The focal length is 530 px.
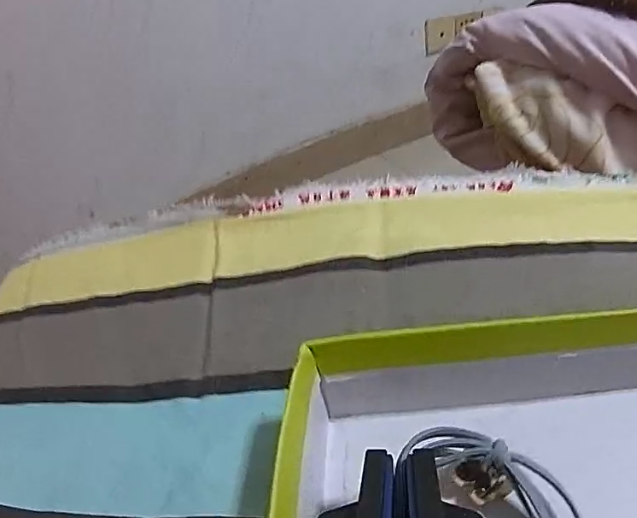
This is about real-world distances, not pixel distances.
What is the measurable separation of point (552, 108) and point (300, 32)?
0.76 m

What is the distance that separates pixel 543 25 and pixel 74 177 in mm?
913

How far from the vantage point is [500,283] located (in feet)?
0.61

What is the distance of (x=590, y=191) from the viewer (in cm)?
21.7

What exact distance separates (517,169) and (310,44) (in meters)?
0.95

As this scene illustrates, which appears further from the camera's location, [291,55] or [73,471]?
[291,55]

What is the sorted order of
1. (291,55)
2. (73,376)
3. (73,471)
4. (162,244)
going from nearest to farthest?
(73,471) → (73,376) → (162,244) → (291,55)

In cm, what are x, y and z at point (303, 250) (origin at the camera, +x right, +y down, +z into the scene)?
(-0.6, -0.3, 21.8)

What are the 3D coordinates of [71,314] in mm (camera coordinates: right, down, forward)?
(-114, 21, 220)

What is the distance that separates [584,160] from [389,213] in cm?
28.3

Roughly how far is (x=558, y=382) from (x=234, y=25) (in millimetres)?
1027

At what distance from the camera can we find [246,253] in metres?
0.22

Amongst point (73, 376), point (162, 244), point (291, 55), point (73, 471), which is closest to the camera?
point (73, 471)

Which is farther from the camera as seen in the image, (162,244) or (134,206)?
(134,206)

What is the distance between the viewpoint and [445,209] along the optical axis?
0.731 ft

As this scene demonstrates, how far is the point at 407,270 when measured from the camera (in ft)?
0.66

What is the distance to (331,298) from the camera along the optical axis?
0.20 meters

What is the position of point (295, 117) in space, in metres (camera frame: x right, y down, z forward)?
(-0.059, -0.321, 1.166)

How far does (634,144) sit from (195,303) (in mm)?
392

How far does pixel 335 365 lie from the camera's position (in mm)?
142

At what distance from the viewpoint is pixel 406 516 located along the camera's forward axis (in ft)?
0.31

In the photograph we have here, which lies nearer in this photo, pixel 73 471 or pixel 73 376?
pixel 73 471

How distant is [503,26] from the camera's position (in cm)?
47.2
